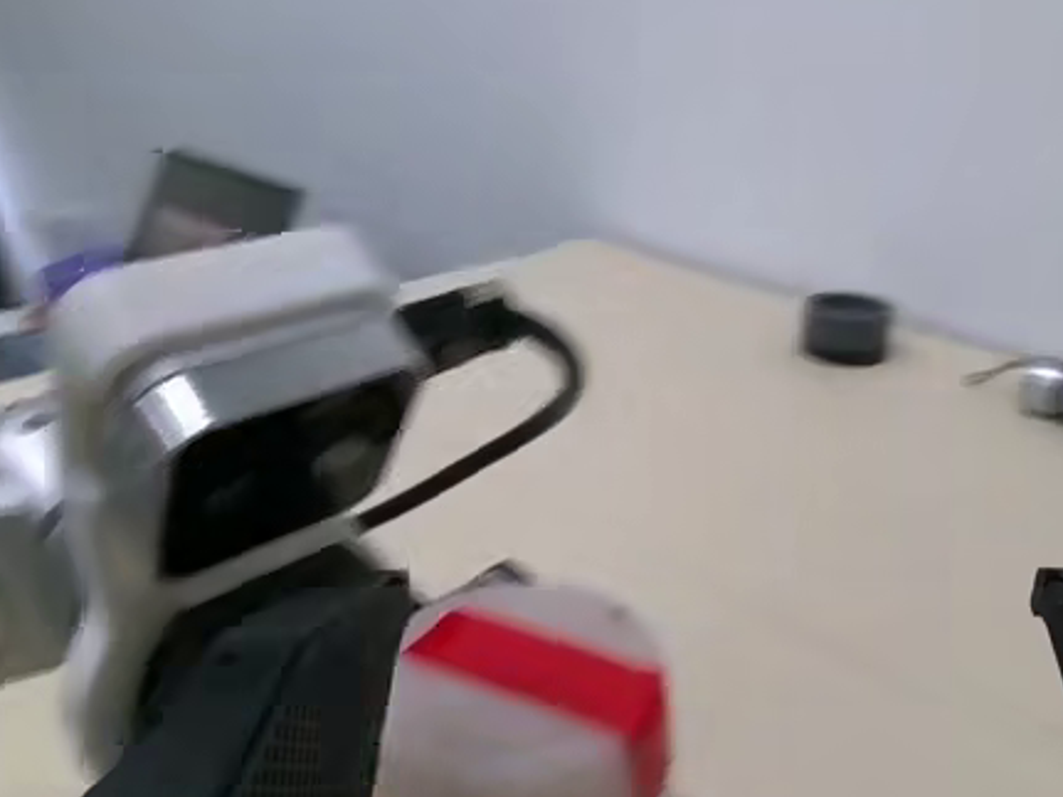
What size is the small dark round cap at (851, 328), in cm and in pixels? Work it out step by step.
Real span ≈ 5.7 cm
Edges: (805, 323), (888, 333)
Apparent span = √((888 − 805)² + (333 − 323)²) = 84 px
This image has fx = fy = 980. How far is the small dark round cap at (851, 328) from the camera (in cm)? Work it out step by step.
Depth = focal length × real span ÷ apparent span = 980 × 5.7 ÷ 84 = 66.5 cm
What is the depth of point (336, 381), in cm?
13.9
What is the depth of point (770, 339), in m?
0.706
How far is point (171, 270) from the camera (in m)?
0.138
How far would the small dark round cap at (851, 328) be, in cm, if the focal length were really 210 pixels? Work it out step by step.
Depth = focal length × real span ÷ apparent span = 210 × 5.7 ÷ 84 = 14.2 cm
